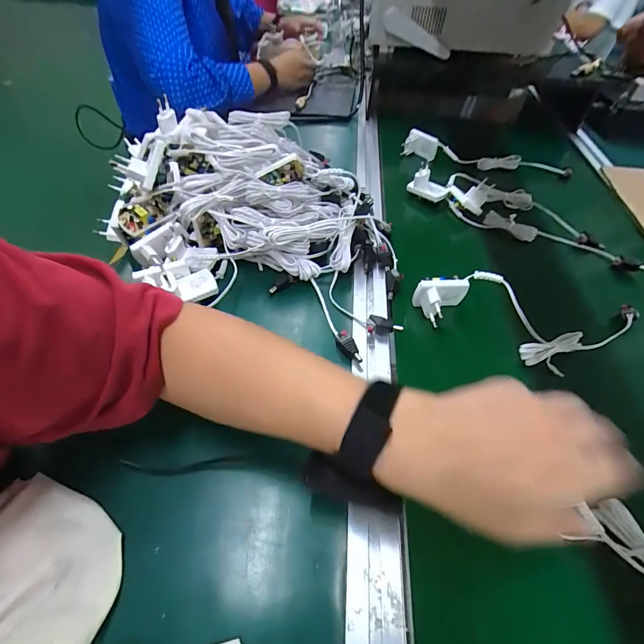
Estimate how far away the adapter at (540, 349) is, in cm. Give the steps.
Endpoints: (414, 290), (617, 338)
Actual span ≈ 22.7 cm
Span in pixels = √((617 - 414)² + (338 - 290)²) = 209 px
Focal length ≈ 370 px
Distance = focal length · actual span / span in pixels = 370 · 22.7 / 209 = 40.2 cm
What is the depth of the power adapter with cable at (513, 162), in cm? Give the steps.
Endpoints: (404, 140), (567, 178)
Actual span ≈ 30.4 cm
Span in pixels = √((567 - 404)² + (178 - 140)²) = 167 px
Distance = focal length · actual span / span in pixels = 370 · 30.4 / 167 = 67.4 cm
